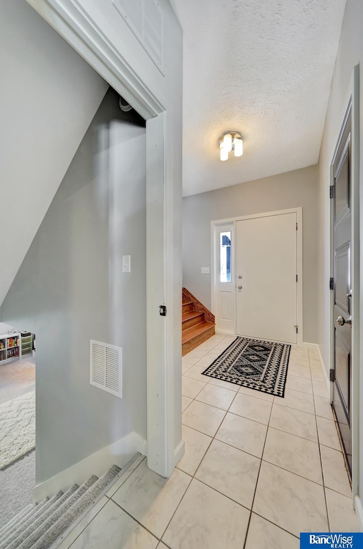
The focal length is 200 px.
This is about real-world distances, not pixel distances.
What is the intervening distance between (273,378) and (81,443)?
193 cm

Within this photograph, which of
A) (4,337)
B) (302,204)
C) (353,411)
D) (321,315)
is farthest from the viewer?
(4,337)

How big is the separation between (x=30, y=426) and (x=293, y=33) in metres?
5.19

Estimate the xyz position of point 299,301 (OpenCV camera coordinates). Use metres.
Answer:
(1.76, 0.40, 2.95)

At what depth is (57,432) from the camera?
1938mm

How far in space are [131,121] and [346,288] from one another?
1743 mm

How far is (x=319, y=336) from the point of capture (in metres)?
2.62

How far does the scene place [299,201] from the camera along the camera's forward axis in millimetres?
2932

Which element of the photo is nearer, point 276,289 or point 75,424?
point 75,424

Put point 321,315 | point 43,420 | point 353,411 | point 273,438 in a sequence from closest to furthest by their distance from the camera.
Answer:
point 353,411, point 273,438, point 43,420, point 321,315

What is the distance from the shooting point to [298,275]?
295cm

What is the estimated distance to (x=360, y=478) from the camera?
89 cm

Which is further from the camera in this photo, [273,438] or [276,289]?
[276,289]

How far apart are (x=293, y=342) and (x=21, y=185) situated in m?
3.68

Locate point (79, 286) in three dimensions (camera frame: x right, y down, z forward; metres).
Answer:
(-0.85, 0.10, 1.66)

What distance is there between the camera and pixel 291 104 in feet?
5.91

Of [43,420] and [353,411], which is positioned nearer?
[353,411]

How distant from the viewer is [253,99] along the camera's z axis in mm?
1750

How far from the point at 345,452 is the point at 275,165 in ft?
10.2

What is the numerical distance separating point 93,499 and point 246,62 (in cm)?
295

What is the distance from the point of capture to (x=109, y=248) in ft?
4.63

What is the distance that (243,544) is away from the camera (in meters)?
0.82

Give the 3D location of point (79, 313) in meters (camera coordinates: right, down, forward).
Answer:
(-0.85, 0.33, 1.67)
